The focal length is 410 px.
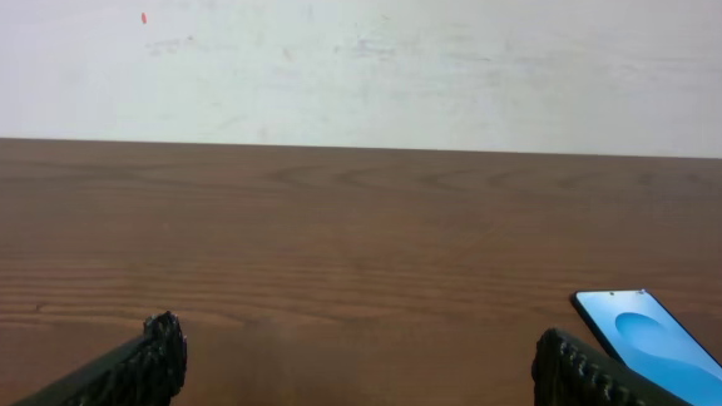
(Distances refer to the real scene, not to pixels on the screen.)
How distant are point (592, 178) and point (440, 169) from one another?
0.223 metres

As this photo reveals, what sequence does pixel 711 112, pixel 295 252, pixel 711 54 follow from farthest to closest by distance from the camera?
pixel 711 112 → pixel 711 54 → pixel 295 252

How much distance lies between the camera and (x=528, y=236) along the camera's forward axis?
447 mm

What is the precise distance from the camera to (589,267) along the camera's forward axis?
0.407 meters

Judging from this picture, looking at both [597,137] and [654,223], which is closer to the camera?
[654,223]

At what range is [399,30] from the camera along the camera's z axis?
21.58 inches

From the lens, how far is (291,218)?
17.61 inches

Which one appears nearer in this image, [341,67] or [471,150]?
[341,67]

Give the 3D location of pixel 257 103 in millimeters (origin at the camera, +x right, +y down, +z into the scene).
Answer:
(-146, -141, 577)

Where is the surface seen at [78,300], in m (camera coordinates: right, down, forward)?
(-0.228, 0.078, 0.323)

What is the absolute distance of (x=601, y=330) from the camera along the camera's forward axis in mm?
323

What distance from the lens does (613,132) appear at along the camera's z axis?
2.154 feet

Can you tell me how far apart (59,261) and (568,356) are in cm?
41.8

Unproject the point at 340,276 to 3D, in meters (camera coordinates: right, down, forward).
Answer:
(-0.019, 0.067, 0.370)

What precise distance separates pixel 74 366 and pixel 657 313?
451mm

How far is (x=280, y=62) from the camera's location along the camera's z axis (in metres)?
0.553

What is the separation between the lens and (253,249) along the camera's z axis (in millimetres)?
394

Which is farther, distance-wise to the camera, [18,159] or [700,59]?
[700,59]

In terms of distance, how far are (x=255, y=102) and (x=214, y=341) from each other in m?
0.372

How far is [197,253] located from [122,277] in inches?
2.54

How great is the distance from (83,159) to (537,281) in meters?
0.566

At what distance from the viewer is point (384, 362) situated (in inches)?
11.53

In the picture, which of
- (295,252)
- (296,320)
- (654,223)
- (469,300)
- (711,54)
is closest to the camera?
(296,320)
